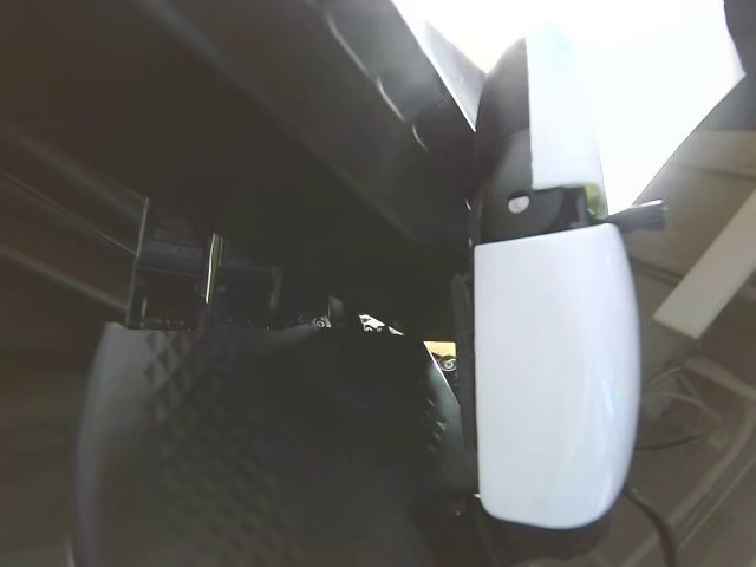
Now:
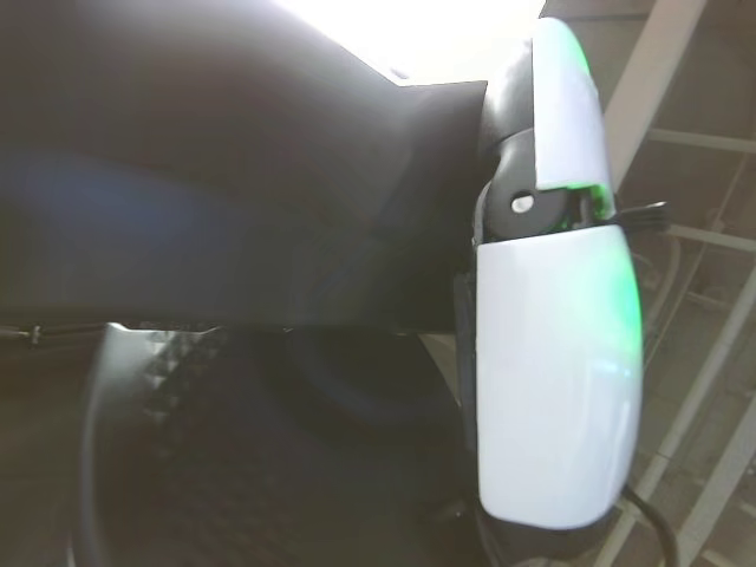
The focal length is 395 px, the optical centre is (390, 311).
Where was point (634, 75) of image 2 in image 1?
[736, 232]
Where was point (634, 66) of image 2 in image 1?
[738, 224]
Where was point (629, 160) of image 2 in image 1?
[716, 310]
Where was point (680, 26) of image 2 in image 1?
out of view
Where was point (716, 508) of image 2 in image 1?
out of view
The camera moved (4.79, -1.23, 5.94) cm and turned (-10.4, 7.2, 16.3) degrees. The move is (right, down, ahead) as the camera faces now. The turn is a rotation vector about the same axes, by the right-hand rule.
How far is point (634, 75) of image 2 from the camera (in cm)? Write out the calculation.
Same point in image 1: (736, 232)
Lens distortion: too large to triangulate
Depth by eye ≈ 173.1 cm
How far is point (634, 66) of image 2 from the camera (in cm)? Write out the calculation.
Same point in image 1: (738, 224)
Lens distortion: too large to triangulate
Depth by eye ≈ 172.9 cm
